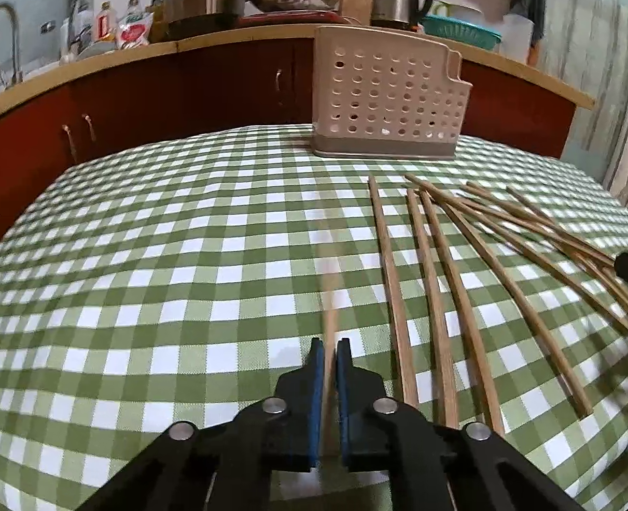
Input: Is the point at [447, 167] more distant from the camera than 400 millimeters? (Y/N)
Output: N
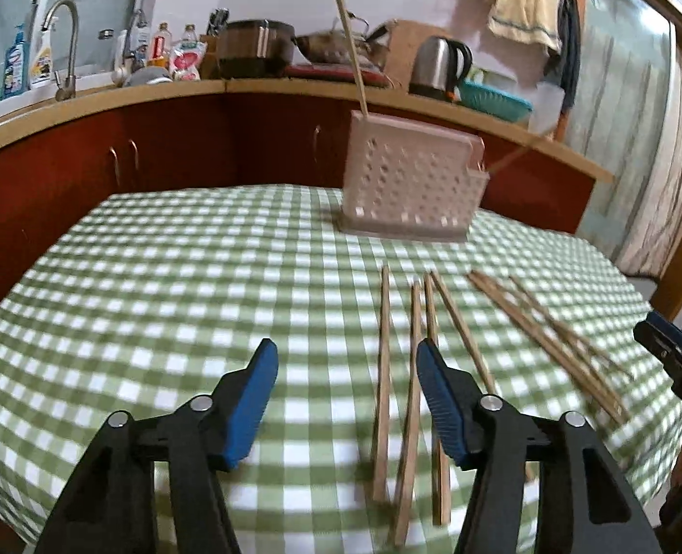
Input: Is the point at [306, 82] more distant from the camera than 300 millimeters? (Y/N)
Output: Y
